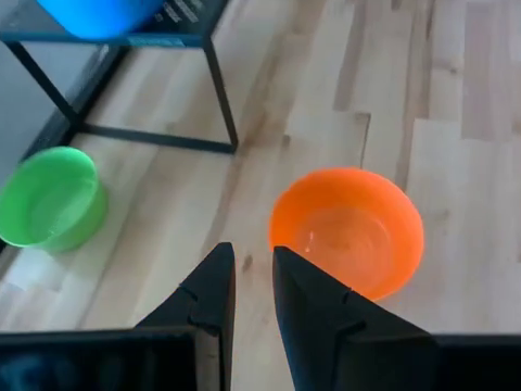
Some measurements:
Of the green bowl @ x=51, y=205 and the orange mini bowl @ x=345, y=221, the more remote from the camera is the green bowl.
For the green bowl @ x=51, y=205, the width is 12 centimetres.
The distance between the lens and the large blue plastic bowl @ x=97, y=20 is 26 centimetres.
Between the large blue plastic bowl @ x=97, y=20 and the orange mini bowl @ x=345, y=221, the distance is 27 centimetres.
